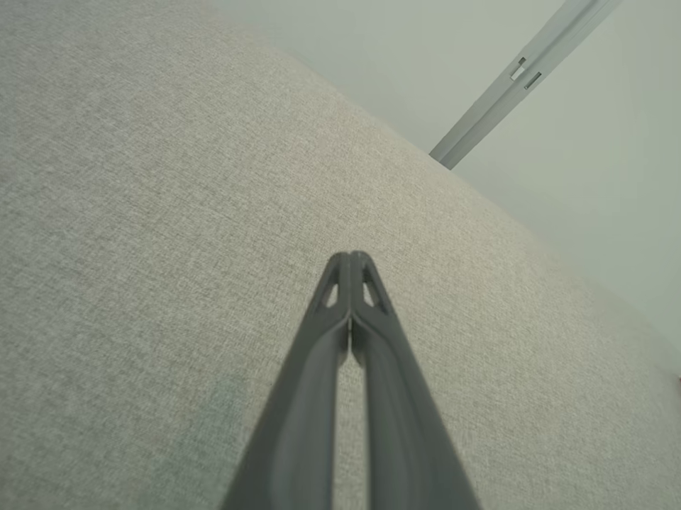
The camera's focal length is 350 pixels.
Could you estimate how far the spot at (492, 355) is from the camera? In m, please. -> About 0.240 meters.
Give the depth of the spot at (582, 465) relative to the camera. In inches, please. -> About 9.0 inches.
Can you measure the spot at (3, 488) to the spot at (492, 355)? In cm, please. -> About 25.1 centimeters.
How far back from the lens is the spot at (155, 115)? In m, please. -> About 0.206 meters.
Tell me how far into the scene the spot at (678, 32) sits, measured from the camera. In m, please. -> About 0.523 meters.
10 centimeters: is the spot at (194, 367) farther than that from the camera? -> Yes.
